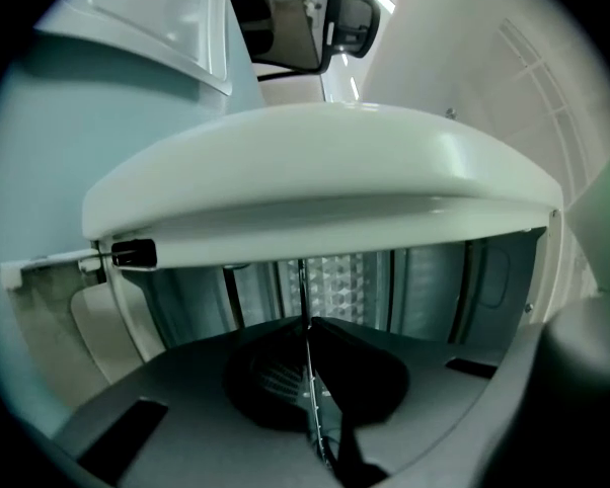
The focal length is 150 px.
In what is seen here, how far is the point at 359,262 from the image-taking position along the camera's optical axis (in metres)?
0.280

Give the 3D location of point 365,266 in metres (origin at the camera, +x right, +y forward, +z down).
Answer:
(0.116, 0.280, 0.044)

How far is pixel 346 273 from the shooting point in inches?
11.16

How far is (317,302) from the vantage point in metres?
0.290

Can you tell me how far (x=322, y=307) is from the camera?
291 mm

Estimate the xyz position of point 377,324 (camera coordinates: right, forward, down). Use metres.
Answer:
(0.157, 0.293, 0.177)

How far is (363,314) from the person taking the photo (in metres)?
0.294

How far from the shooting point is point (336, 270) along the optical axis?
11.13 inches

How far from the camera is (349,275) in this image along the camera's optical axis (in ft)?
0.932

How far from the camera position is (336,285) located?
28.6 centimetres

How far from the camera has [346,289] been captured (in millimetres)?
287

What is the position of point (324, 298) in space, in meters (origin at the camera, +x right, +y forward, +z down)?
(0.038, 0.289, 0.106)
